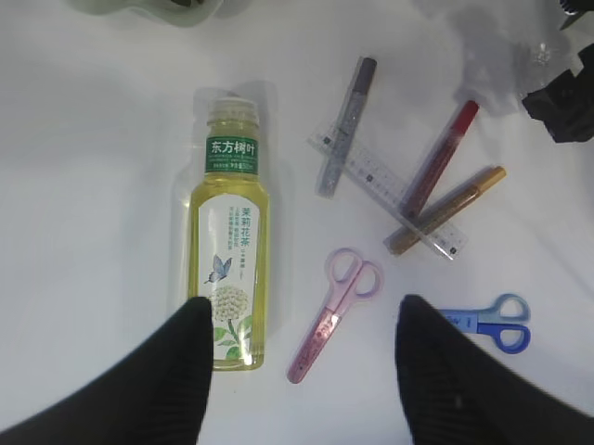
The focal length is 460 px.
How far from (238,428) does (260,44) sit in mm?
330

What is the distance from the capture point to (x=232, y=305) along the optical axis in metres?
0.328

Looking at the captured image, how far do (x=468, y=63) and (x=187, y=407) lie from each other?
420 mm

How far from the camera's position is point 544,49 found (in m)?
0.444

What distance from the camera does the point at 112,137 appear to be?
380 millimetres

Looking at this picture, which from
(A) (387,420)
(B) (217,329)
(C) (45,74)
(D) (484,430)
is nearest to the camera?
(D) (484,430)

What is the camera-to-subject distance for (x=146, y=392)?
0.075 metres

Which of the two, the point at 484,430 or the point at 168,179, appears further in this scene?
the point at 168,179

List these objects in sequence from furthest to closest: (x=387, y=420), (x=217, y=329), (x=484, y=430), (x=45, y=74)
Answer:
(x=387, y=420), (x=45, y=74), (x=217, y=329), (x=484, y=430)

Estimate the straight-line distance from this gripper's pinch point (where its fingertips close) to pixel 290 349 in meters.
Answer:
0.290

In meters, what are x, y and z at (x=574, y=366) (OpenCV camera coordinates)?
(0.264, 0.152, 0.438)

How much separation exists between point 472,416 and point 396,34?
401mm

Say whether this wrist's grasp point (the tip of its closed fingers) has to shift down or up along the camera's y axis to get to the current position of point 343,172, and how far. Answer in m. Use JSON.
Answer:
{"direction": "up", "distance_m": 0.066}

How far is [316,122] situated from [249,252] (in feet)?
0.462

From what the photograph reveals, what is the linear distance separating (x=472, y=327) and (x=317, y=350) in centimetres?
14.4

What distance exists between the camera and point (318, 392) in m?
0.399

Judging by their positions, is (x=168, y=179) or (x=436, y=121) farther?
(x=436, y=121)

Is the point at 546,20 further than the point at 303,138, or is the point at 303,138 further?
the point at 546,20

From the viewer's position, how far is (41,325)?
367 mm

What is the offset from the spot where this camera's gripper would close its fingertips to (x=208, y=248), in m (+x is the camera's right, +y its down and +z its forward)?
(-0.067, -0.005, 0.208)

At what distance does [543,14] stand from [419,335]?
1.504ft

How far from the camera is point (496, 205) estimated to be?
430 millimetres

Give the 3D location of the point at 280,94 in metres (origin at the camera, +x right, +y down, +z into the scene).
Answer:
(-0.014, -0.100, 0.402)

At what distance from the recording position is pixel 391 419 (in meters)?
0.409

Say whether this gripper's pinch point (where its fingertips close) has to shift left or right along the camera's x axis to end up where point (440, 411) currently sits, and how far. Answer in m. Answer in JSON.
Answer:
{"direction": "right", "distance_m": 0.025}

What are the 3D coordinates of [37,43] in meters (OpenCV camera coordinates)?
(-0.210, -0.133, 0.374)

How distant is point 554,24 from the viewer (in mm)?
447
